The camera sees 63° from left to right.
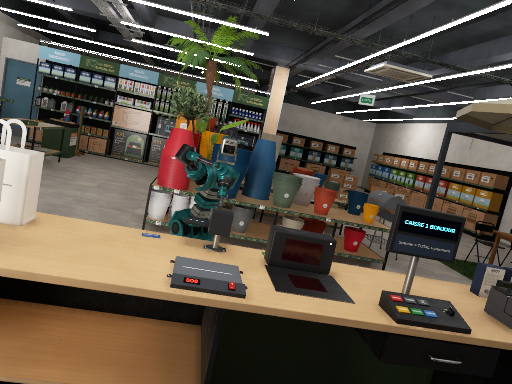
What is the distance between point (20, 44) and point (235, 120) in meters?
6.186

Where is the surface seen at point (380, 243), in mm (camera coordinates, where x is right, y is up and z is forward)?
(2115, -875, 7079)

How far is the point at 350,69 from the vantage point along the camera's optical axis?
932.6cm

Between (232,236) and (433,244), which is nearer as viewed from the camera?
(433,244)

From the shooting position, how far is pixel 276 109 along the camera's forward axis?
11895 mm

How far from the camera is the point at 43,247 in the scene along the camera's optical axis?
1514 mm

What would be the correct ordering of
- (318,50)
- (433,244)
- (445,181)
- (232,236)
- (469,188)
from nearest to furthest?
1. (433,244)
2. (232,236)
3. (318,50)
4. (469,188)
5. (445,181)

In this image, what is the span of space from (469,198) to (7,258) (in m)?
12.410

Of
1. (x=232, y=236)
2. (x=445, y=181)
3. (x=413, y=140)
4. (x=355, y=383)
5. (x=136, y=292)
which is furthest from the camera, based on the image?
(x=413, y=140)

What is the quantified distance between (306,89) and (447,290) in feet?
47.332

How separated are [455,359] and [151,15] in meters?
9.890

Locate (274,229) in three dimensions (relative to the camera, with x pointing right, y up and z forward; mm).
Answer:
(82, -167, 1855)

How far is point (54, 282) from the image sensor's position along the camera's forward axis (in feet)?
4.287

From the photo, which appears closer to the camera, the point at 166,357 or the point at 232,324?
the point at 166,357

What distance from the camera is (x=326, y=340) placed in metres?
2.160

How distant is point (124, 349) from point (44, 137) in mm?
9204

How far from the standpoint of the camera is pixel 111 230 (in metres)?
1.894

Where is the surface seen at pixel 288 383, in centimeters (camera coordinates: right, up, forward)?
(16.9, -99.8, 217.1)

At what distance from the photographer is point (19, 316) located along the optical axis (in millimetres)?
1776

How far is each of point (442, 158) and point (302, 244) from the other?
20.816 ft

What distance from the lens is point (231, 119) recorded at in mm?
12389

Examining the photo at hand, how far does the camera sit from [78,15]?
11920 millimetres

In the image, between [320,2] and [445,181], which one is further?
[445,181]
